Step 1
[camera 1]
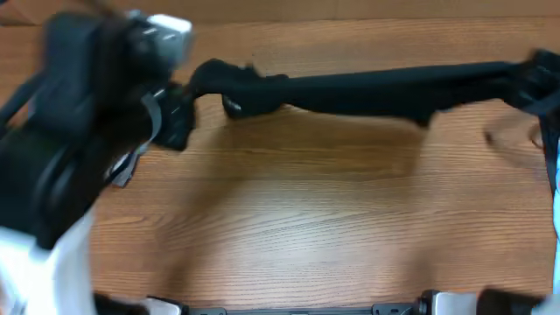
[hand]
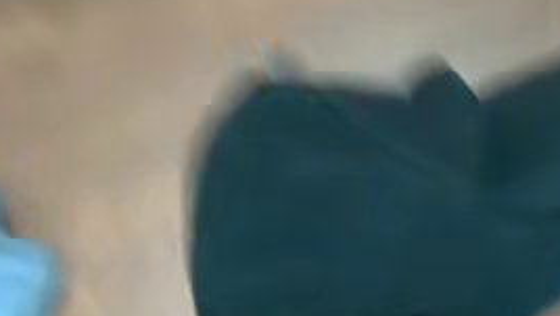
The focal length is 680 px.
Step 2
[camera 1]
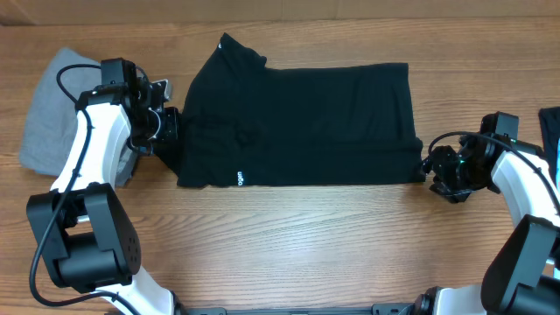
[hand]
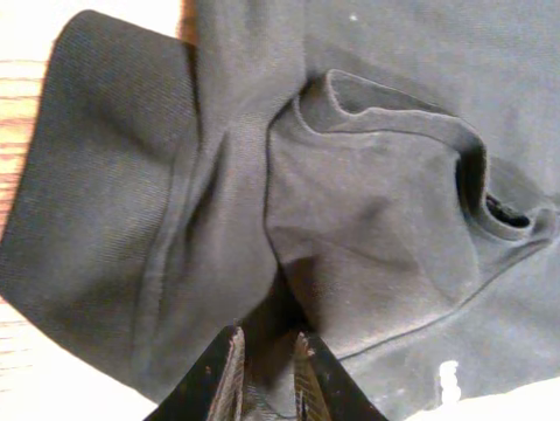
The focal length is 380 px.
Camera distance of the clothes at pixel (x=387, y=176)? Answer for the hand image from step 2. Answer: 18.3 cm.
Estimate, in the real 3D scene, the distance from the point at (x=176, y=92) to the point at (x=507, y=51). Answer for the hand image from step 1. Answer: 30.7 cm.
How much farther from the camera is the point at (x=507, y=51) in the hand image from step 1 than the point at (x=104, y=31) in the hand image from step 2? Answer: 48.4 cm.
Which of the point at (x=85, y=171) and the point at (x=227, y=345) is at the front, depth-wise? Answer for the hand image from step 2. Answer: The point at (x=227, y=345).
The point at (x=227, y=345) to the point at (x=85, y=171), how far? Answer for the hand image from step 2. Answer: 10.4 cm.
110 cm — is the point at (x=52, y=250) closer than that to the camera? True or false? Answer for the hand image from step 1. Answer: True.
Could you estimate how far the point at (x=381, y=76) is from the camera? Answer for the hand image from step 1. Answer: 62.6 cm.
